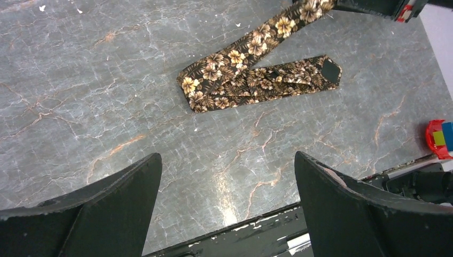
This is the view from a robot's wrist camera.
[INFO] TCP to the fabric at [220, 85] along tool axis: 20 cm
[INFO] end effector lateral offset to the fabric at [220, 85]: left 1 cm
